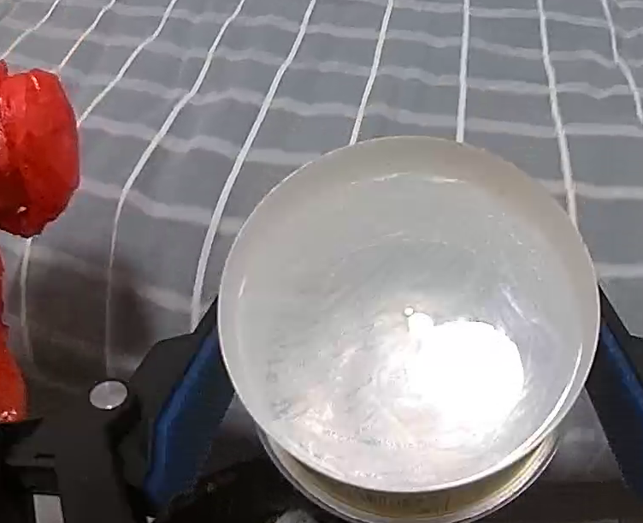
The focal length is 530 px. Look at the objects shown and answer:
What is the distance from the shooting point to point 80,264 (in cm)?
22.1

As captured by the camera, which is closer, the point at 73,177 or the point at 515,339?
the point at 515,339

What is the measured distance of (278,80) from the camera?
26.4cm

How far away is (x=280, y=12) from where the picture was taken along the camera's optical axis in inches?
11.80

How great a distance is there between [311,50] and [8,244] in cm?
19.3

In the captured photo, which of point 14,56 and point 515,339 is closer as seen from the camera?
point 515,339

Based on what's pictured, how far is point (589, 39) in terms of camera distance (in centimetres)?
27.2

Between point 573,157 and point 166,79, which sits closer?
point 573,157

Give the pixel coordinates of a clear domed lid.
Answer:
[411, 311]

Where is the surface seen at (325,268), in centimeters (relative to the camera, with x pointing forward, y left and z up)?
(9.0, -0.1, -0.1)

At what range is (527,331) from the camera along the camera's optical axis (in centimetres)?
7.9

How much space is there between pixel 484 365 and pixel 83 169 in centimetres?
21.9

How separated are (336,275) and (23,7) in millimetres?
381

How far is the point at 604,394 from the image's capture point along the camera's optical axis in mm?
84

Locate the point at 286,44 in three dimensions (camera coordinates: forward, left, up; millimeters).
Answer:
(281, 22, 121)

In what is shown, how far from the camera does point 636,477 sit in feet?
0.222

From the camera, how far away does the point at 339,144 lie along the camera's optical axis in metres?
0.233

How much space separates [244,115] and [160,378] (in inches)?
7.39
